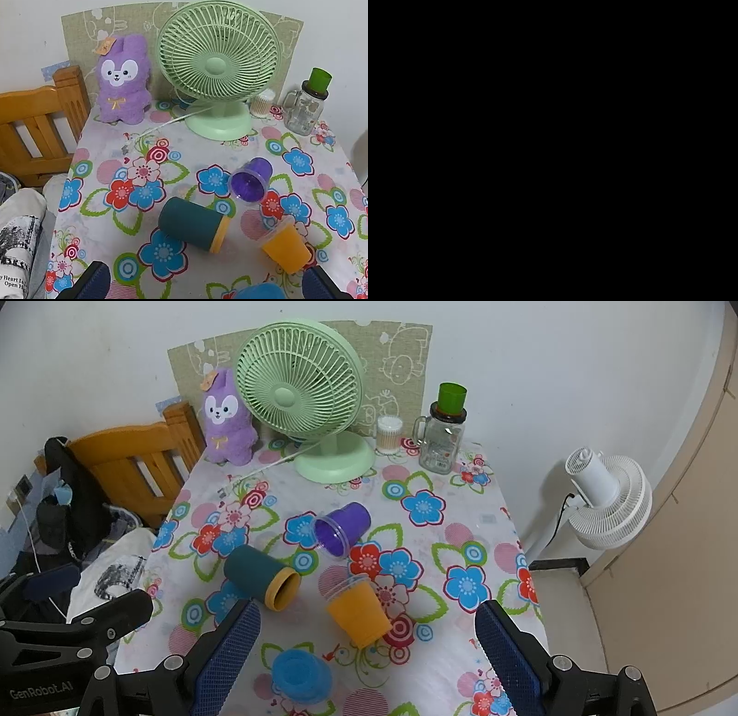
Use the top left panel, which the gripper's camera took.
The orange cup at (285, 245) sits 310 mm from the camera.
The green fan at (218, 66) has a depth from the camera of 368 mm.
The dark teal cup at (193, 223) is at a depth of 342 mm.
